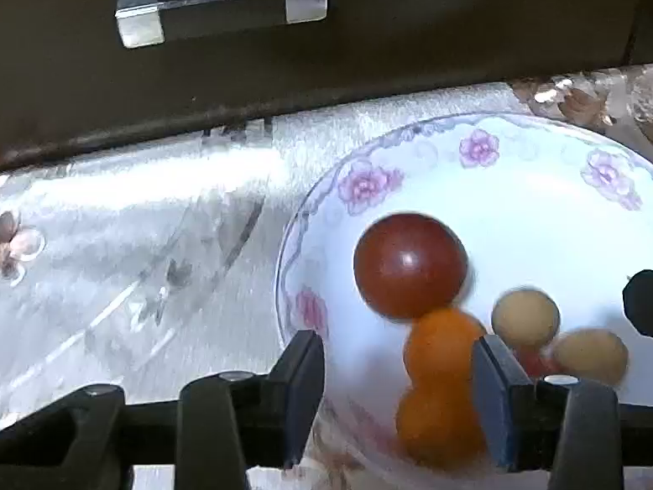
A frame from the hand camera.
Sweeping a sheet leftward across the whole view, which ends up covered first: the metal handle at pixel (x=221, y=5) or the dark red tomato at pixel (x=410, y=263)?

the dark red tomato

Pushing the dark red tomato at pixel (x=410, y=263) away from the metal handle at pixel (x=221, y=5): right or left, camera view?

right

